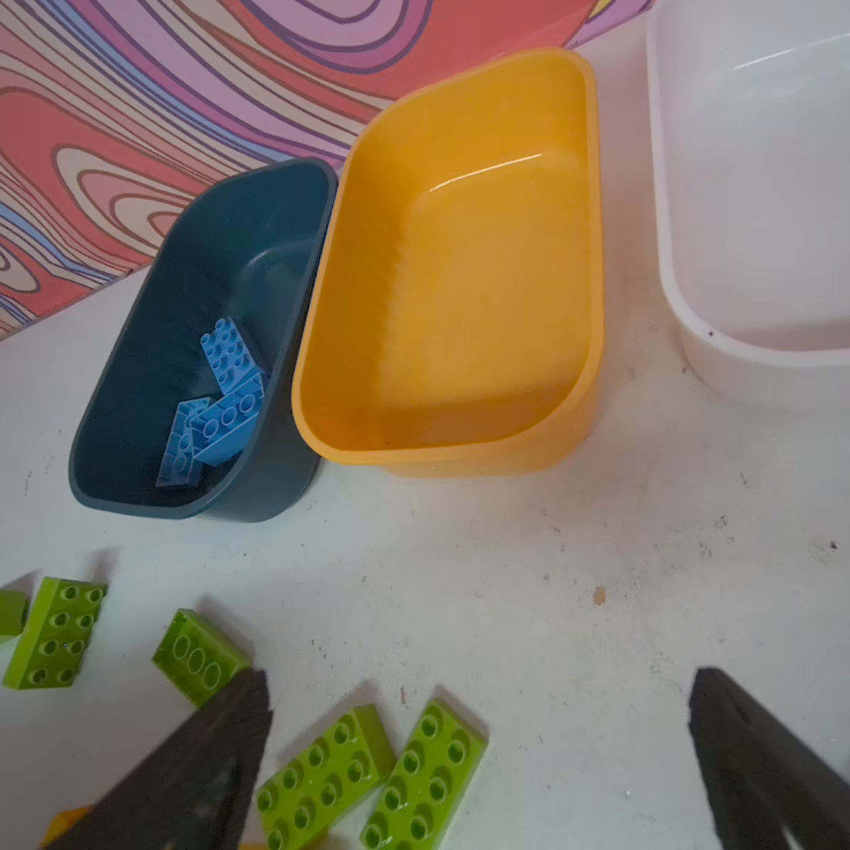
Question: Which way is the white tub at <777, 220> from the fingertips, left or right, and how far?
Answer: Right 16.8 cm.

Question: How far must you still advance to be level with the white tub at <777, 220>?
Answer: 21.1 cm.

Question: Report the horizontal and vertical correction that brings the gripper in line with the yellow-orange tub at <380, 295>.
Answer: Left 5.9 cm and up 1.5 cm.

Question: For alignment with the teal tub at <166, 257>, how should the TCP move across and up or down in its own frame?
Answer: Left 23.1 cm and up 2.9 cm.

Question: Along the gripper's pointing direction, how far is the fingertip plane from the teal tub at <166, 257>?
Answer: 32.3 cm.

